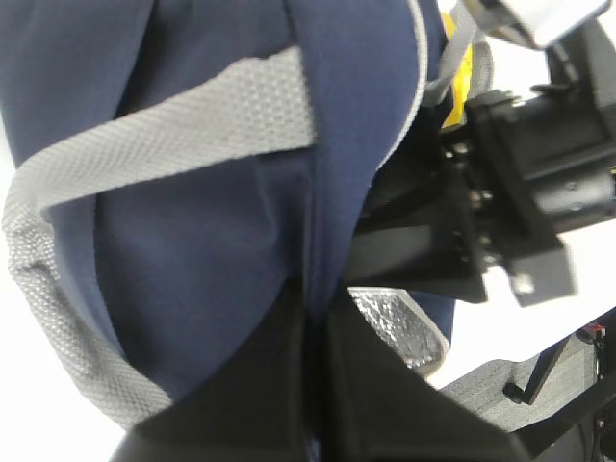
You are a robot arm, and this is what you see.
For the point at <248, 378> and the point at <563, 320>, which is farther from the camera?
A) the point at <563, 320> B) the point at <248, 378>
A
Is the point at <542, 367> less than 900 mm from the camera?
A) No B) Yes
A
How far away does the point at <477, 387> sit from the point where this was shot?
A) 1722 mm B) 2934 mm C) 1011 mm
A
